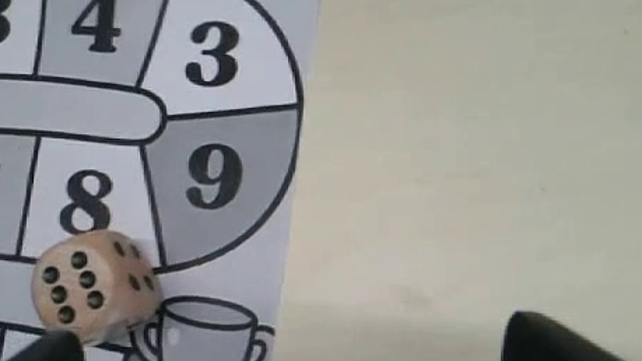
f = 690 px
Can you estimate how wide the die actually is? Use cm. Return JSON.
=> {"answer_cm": 3.7}
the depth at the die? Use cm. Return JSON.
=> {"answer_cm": 20.0}
